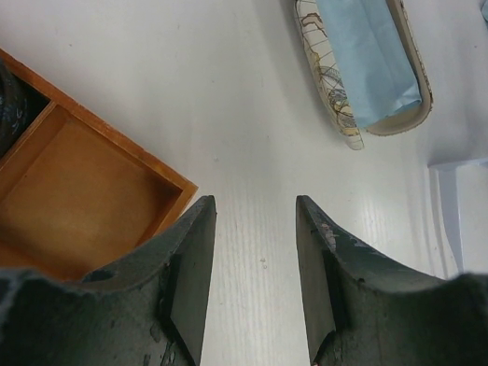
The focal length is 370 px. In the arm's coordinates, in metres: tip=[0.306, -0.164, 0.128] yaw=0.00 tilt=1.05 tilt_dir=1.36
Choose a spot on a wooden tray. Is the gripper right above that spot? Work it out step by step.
Wooden tray: at (76, 194)
Where the gripper would land: (199, 204)
Error right in the picture ≈ -0.079 m
Error up in the picture ≈ 0.007 m
Picture right, in the arm's axes = (cos(yaw), sin(yaw)) = (cos(0.00), sin(0.00)) = (1.000, 0.000)
Picture up, in the arm's axes = (-sin(yaw), cos(yaw)) = (0.000, 1.000)
Move = error right * picture right + error up * picture up = -0.079 * (1.000, 0.000) + 0.007 * (0.000, 1.000) = (-0.079, 0.007) m
New position = tip + move = (0.306, -0.164) + (-0.079, 0.007) = (0.227, -0.157) m
Length of the move = sqrt((-0.079)^2 + 0.007^2) = 0.079 m
Lined up (within 0.02 m)? 0.079 >= 0.02, so no
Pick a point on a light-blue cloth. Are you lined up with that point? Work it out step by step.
Light-blue cloth: at (377, 73)
Where the gripper would land: (199, 204)
Error right in the picture ≈ 0.134 m
Error up in the picture ≈ 0.103 m
Picture right, in the arm's axes = (cos(yaw), sin(yaw)) = (cos(0.00), sin(0.00)) = (1.000, 0.000)
Picture up, in the arm's axes = (-sin(yaw), cos(yaw)) = (0.000, 1.000)
Move = error right * picture right + error up * picture up = 0.134 * (1.000, 0.000) + 0.103 * (0.000, 1.000) = (0.134, 0.103) m
New position = tip + move = (0.306, -0.164) + (0.134, 0.103) = (0.440, -0.061) m
Length of the move = sqrt(0.134^2 + 0.103^2) = 0.169 m
Lined up (within 0.02 m)? 0.169 >= 0.02, so no
